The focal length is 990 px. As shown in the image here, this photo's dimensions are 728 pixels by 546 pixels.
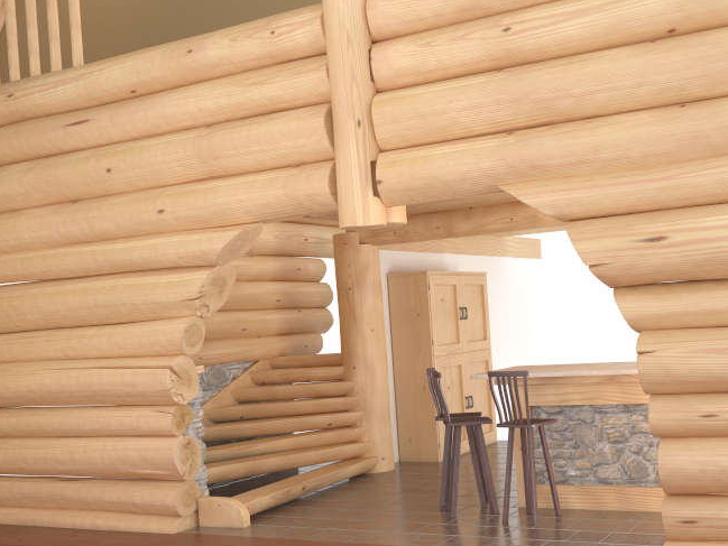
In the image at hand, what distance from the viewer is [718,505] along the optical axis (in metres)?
6.63

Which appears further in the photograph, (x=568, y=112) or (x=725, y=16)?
(x=568, y=112)

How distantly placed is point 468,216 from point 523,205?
0.68 m

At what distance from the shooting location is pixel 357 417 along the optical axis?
1187 cm

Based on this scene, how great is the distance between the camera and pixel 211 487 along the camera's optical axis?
1155cm

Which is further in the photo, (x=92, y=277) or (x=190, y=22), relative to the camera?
(x=190, y=22)

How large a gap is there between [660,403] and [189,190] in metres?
4.57

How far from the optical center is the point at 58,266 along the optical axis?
391 inches

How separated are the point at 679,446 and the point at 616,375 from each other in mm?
1884

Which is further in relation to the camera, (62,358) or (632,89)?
(62,358)

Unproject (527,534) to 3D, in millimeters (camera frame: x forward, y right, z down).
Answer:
(7979, 1337, 2134)

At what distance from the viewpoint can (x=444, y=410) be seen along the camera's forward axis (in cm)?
900

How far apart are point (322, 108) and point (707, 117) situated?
3143 mm

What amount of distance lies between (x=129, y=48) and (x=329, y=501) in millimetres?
6113

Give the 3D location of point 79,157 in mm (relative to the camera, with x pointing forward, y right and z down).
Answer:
(9759, -2736, -1105)

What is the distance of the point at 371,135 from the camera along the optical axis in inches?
319

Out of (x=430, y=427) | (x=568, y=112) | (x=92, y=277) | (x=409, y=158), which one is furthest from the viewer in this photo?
(x=430, y=427)

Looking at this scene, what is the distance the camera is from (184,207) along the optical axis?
904 centimetres

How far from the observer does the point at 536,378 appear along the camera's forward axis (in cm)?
901

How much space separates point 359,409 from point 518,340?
522 cm

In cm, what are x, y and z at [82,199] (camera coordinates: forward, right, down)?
(992, -276, -72)

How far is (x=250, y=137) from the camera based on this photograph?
866 centimetres

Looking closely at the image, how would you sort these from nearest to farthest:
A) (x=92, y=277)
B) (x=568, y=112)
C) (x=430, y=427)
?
1. (x=568, y=112)
2. (x=92, y=277)
3. (x=430, y=427)
